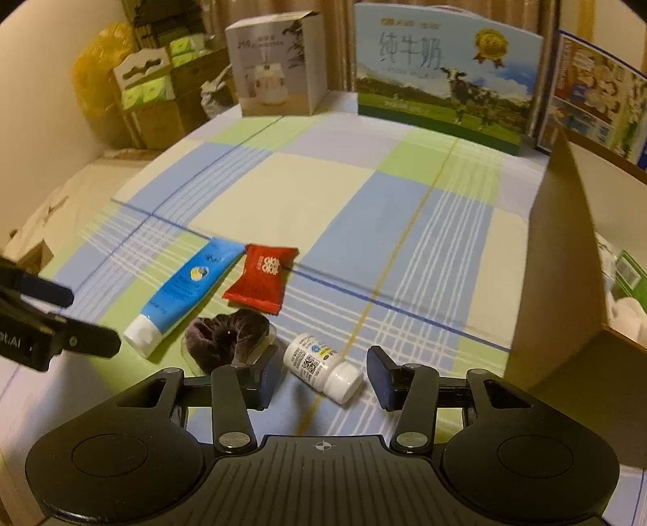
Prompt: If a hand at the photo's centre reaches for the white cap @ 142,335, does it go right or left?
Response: Left.

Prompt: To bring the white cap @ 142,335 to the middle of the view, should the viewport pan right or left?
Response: Left.

